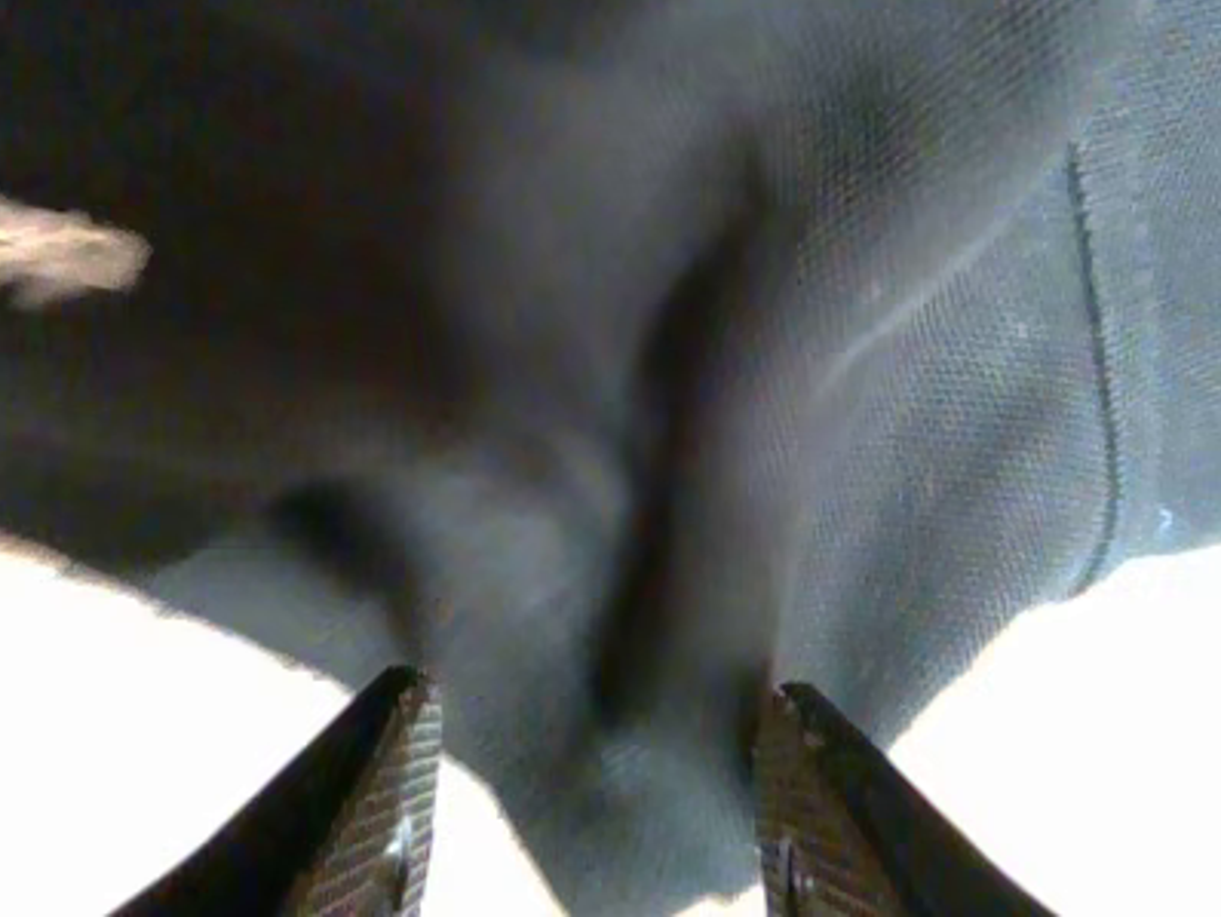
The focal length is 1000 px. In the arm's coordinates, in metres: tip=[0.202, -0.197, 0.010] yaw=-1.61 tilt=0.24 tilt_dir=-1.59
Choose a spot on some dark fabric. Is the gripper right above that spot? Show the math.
Dark fabric: at (857, 222)
Where the gripper would land: (555, 592)
Offset right in the image ≈ 0.032 m
Offset up in the image ≈ 0.041 m
Image right, in the arm's axes = (cos(yaw), sin(yaw)) = (cos(-1.61), sin(-1.61)) = (-0.039, -0.999)
Image up, in the arm's axes = (-sin(yaw), cos(yaw)) = (0.999, -0.039)
Move = offset right * image right + offset up * image up = 0.032 * (-0.039, -0.999) + 0.041 * (0.999, -0.039) = (0.040, -0.034) m
New position = tip + move = (0.202, -0.197) + (0.040, -0.034) = (0.242, -0.231) m
Length of the move = sqrt(0.040^2 + (-0.034)^2) = 0.052 m
Lined up (within 0.02 m)? 0.052 >= 0.02, so no
